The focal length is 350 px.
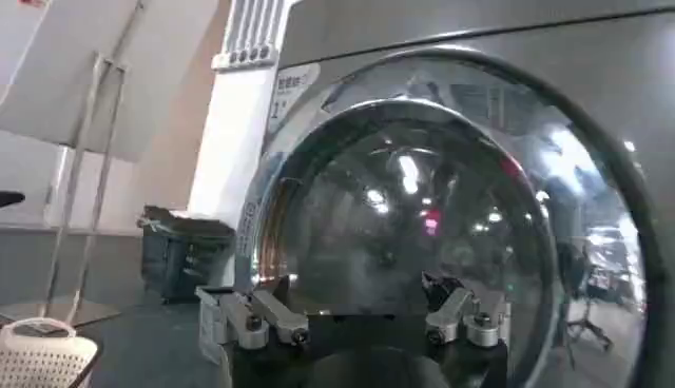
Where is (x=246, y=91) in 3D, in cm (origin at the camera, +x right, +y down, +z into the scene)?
(-53.3, -61.1, 194.3)

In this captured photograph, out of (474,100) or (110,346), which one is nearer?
(474,100)

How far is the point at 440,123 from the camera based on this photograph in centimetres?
43.6

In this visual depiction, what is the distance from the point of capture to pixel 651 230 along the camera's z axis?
31.9 centimetres

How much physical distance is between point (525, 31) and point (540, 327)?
1.074 feet

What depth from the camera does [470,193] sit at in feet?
1.41

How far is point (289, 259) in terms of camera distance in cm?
60.8

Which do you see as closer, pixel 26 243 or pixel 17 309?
pixel 17 309

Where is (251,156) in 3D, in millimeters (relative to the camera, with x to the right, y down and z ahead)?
(-485, -238, 1879)

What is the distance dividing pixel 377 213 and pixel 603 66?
313mm

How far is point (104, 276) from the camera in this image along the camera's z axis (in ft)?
6.10

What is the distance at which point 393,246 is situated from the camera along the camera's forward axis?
0.50m

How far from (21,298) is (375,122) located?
1.69 metres

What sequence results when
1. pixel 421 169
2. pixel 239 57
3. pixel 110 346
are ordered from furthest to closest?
pixel 239 57 → pixel 110 346 → pixel 421 169

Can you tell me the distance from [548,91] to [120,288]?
1.99 m

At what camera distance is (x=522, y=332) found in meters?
0.36

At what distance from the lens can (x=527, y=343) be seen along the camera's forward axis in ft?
1.17

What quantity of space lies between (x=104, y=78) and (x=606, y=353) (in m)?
1.64

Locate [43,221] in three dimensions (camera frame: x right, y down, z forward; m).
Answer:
(-2.349, 0.166, 2.722)

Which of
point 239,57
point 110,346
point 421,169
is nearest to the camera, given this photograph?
point 421,169

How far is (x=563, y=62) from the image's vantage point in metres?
0.37

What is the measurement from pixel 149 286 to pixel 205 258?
316mm

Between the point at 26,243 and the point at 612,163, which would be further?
the point at 26,243
